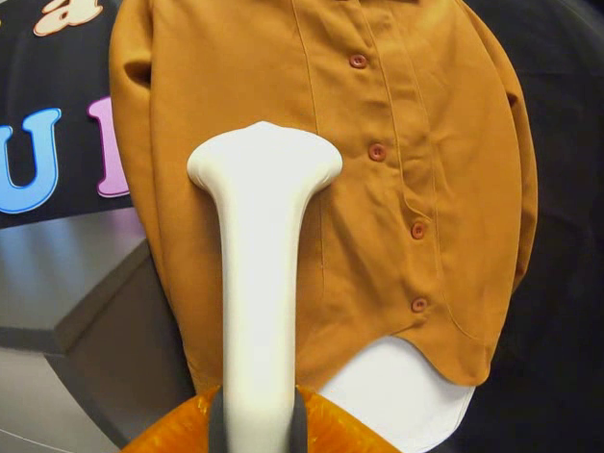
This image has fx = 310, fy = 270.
Q1. Work out how far the grey cabinet at (23,304) is from the camera's viewpoint. (Unit: cm) A rough figure will do.
A1. 11 cm

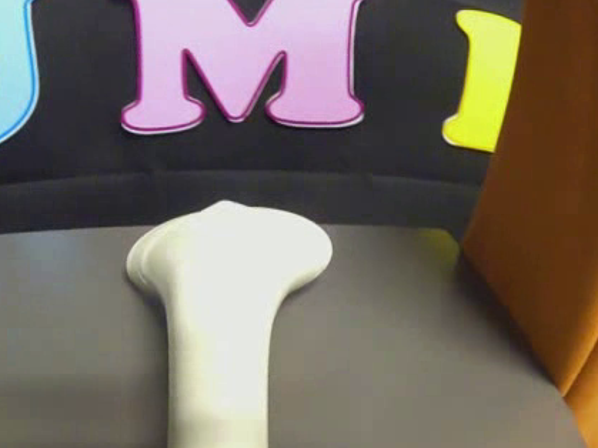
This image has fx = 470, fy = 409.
Q2. Work out how far pixel (56,405) is from the camera's viewpoint. (Unit: cm) A rough figure will do.
A2. 18 cm

